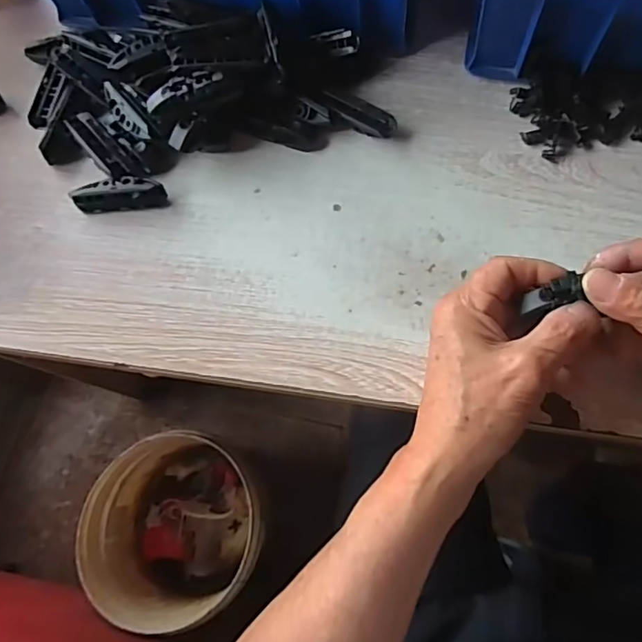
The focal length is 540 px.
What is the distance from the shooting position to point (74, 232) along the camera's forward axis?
428 millimetres

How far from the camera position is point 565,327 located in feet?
0.960

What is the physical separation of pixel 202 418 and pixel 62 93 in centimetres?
80.0

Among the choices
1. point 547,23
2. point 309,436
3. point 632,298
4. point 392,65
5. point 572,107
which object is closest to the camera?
point 632,298

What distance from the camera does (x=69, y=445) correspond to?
1.155 metres

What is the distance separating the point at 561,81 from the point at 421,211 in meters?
0.153

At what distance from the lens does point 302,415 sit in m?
1.119

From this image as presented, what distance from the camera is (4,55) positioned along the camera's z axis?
1.651ft

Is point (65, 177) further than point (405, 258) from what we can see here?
Yes

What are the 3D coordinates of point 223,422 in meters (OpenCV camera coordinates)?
(-0.188, 0.188, 1.137)

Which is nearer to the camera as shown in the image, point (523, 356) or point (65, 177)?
point (523, 356)

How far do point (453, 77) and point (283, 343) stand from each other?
0.265m

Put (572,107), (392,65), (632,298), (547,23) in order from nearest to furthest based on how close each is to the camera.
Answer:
1. (632,298)
2. (547,23)
3. (572,107)
4. (392,65)

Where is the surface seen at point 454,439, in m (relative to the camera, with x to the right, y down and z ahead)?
(0.071, 0.058, 0.287)

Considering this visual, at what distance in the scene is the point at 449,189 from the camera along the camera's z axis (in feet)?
1.320

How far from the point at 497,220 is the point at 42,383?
1046 mm

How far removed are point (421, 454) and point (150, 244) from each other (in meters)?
0.256

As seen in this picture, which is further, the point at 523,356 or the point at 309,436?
the point at 309,436

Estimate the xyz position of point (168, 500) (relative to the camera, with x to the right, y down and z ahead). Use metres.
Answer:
(-0.269, 0.311, 1.067)

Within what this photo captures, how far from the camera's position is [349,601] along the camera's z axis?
307 millimetres

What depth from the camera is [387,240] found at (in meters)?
0.398

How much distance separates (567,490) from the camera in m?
1.043

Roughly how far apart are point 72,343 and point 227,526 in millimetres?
716
